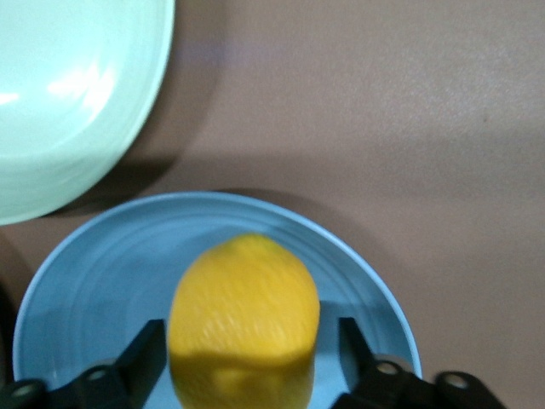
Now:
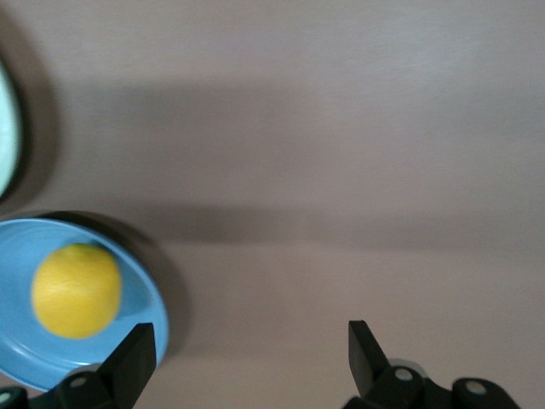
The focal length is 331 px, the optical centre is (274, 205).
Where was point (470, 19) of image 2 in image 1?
out of view
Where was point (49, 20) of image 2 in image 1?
out of view
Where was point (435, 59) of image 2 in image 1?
out of view
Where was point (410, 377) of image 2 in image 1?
on the gripper
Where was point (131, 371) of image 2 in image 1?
on the gripper
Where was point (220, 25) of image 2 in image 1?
out of view
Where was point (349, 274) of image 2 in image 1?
out of view
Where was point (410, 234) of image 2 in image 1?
out of view
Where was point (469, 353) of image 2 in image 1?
out of view
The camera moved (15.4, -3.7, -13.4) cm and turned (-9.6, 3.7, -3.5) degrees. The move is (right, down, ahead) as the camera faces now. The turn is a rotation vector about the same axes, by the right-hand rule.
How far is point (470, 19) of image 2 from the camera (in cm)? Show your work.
Match in image 1: out of view, so can't triangulate
Estimated depth ≈ 22.4 cm
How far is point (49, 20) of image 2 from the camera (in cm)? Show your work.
Match in image 1: out of view, so can't triangulate
Estimated depth ≈ 23.7 cm
